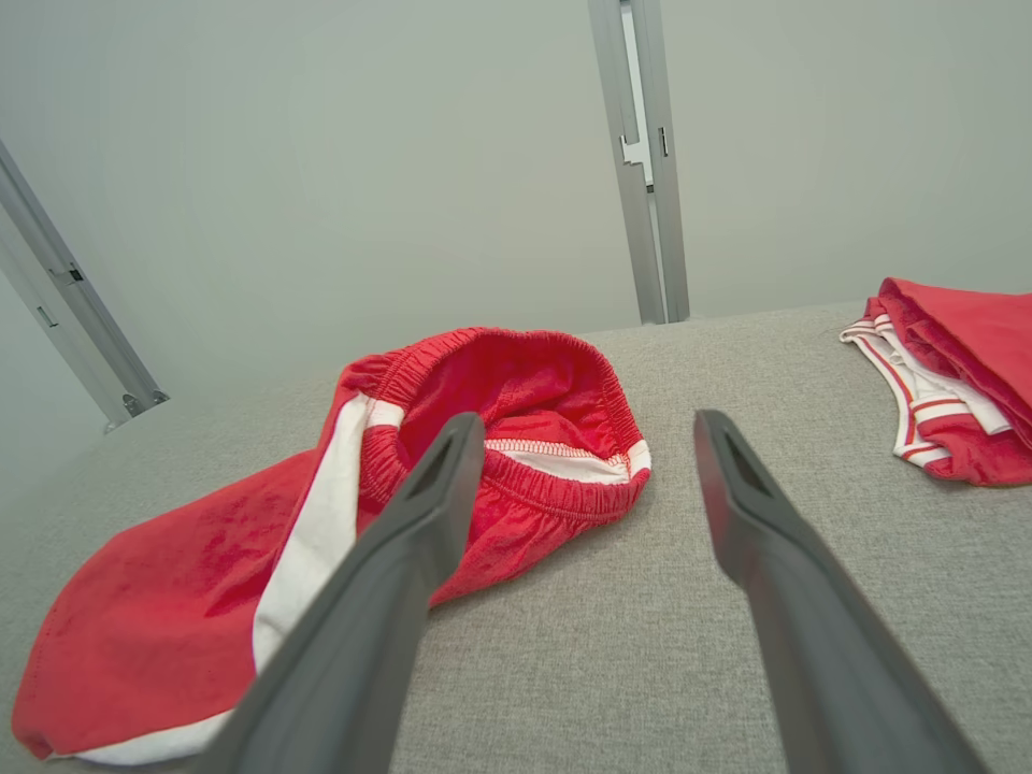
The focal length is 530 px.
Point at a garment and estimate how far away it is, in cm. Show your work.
Location: (180, 605)
Opposite edges: (16, 700), (612, 371)
Size in the image = √((612 − 16)² + (700 − 371)²) = 681 px
Physical size ≈ 32.7 cm
Depth = focal length × physical size ÷ size in the image = 530 × 32.7 ÷ 681 = 25.4 cm
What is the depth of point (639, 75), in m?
0.638
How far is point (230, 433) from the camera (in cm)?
46.0
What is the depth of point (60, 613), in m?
0.248
